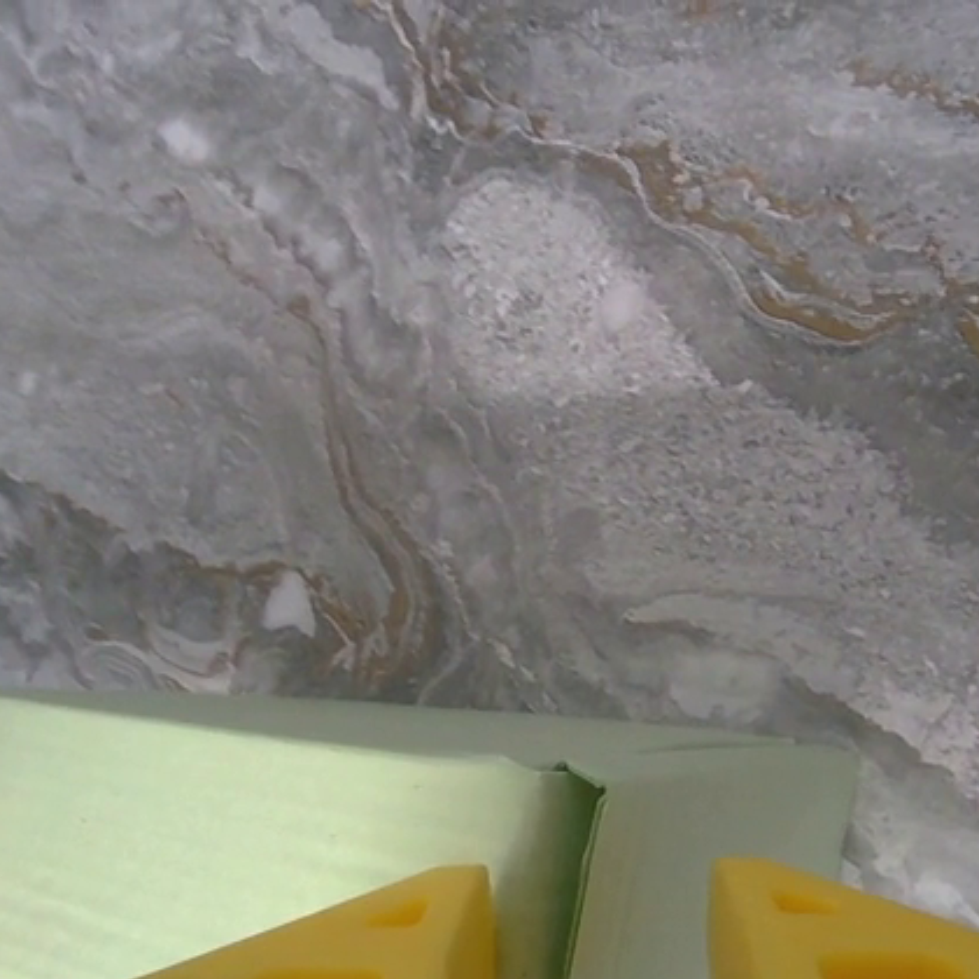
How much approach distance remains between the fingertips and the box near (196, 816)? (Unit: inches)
About 0.9 in
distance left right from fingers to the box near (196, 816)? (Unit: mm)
Left by 52 mm
